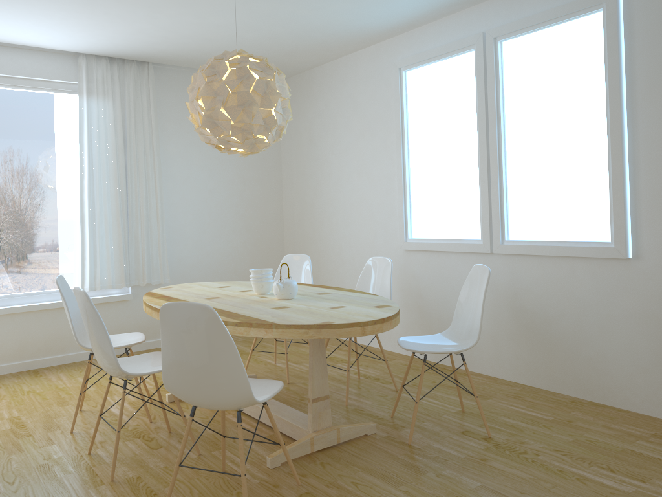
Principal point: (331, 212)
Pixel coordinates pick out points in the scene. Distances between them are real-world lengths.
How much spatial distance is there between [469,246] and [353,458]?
1915mm

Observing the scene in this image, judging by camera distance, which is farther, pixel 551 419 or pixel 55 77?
pixel 55 77

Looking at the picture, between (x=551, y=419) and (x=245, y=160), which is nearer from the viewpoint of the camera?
(x=551, y=419)

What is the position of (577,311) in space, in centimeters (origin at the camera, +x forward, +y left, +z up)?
(361, -156, -63)

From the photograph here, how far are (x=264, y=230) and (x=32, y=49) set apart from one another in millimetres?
2751

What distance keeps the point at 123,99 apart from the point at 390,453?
3979 millimetres

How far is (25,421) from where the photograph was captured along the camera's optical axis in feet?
11.6

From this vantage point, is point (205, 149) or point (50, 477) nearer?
point (50, 477)

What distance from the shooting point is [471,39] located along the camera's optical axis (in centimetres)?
416

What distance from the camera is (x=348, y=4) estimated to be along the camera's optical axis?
4.08 m

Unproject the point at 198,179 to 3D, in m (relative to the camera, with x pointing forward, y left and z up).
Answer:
(5.75, 1.33, 0.33)

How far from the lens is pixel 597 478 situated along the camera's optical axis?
2.55 meters

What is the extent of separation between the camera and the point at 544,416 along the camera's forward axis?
3.32m

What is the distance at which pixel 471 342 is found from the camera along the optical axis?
10.2ft

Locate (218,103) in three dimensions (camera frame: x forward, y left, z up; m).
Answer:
(3.18, 0.62, 0.61)

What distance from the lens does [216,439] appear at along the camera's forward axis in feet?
10.4

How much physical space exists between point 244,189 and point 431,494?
4.11 m

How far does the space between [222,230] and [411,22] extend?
2.80 metres

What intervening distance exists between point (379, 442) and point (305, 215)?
3.24m

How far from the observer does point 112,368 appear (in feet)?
9.05

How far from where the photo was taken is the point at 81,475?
2761 mm

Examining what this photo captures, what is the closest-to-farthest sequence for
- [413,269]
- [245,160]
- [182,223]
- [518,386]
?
[518,386] < [413,269] < [182,223] < [245,160]

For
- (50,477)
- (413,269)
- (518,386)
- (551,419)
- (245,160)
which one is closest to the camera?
(50,477)
